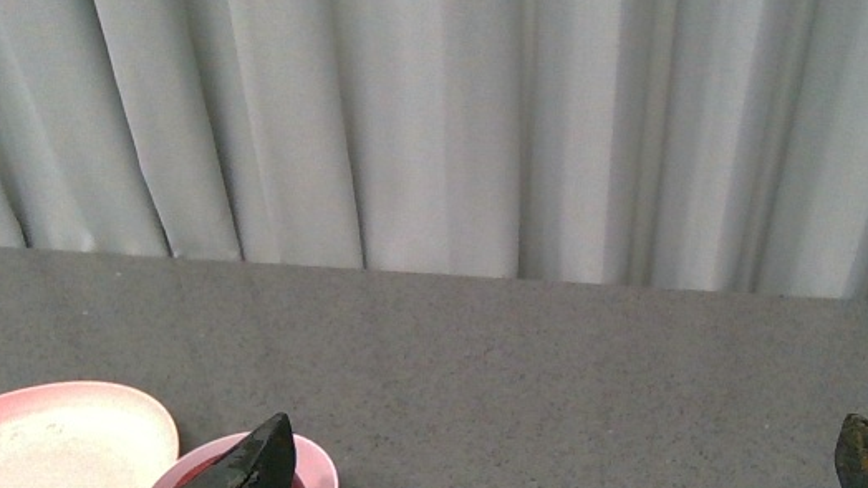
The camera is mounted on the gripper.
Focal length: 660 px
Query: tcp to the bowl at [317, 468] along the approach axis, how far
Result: ~237 millimeters
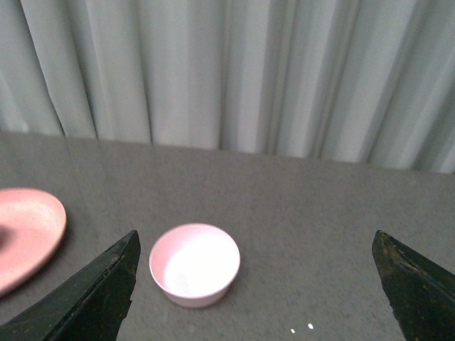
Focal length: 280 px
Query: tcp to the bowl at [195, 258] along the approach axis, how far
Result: ~233 millimeters
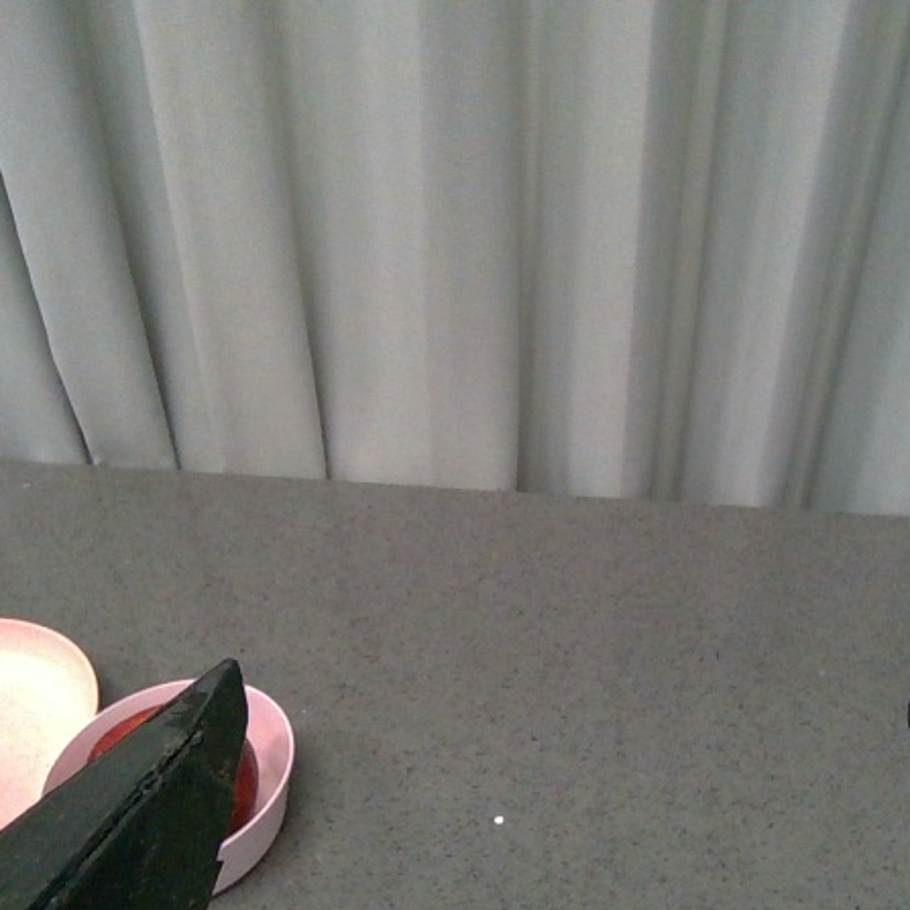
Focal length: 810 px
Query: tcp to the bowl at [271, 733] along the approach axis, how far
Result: ~232 millimeters
